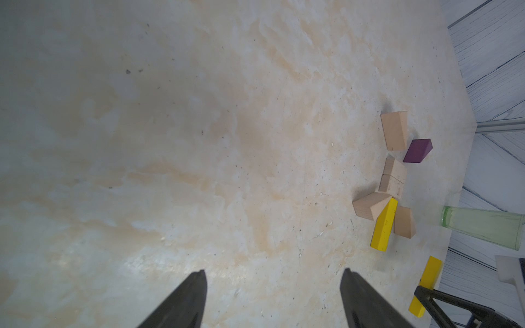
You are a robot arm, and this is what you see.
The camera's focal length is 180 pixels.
1. Give me the side offset to the yellow wooden bar at (385, 219), measured from the fingertips. A rough figure will do.
Right 8 inches
2. How far ahead of the fingertips is the yellow wooden bar at (385, 219), measured along the gripper's pointing direction? A rough figure will do.
About 7 inches
